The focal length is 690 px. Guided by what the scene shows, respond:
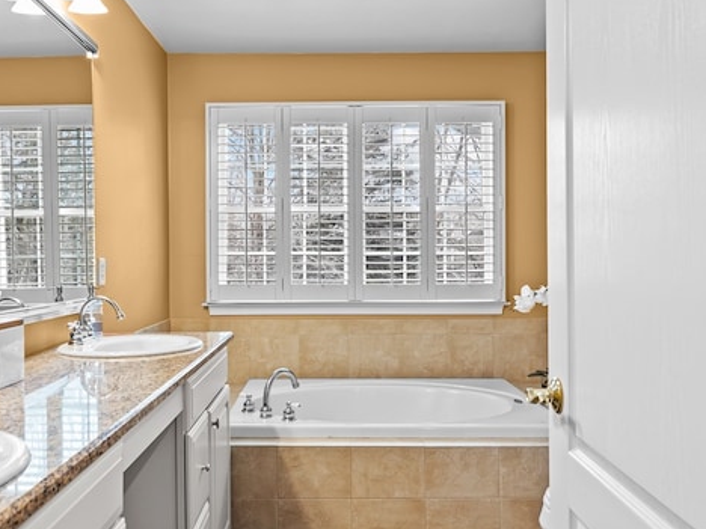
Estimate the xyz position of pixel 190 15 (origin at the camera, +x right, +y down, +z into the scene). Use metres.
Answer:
(-0.82, -1.26, 3.42)

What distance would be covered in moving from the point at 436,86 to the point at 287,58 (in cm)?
91

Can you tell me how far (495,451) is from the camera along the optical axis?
301 cm

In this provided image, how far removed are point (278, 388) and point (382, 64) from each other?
2003 mm

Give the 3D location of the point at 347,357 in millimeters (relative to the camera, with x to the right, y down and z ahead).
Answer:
(-34, 555, 4100)

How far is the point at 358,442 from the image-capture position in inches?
119

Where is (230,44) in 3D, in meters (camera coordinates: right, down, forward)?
(-0.71, -1.26, 3.88)

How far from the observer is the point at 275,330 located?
4101mm

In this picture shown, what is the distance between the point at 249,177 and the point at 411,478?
2014 millimetres

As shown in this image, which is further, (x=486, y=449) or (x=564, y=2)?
(x=486, y=449)

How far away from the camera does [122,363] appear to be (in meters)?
2.00

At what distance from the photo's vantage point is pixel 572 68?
44.2 inches

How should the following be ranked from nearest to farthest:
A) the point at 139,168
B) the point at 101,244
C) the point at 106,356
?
the point at 106,356 → the point at 101,244 → the point at 139,168

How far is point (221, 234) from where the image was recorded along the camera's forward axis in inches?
162

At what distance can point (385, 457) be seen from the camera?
2987mm

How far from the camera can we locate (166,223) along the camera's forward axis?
13.3ft

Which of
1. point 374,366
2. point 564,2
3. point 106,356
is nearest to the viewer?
point 564,2

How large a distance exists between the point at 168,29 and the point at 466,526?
2.87m

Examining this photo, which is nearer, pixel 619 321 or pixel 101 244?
pixel 619 321

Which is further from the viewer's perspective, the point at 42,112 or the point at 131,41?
the point at 131,41

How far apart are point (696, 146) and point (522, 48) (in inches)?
141

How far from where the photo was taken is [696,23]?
0.75 m

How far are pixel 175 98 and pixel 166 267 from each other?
1.02 meters
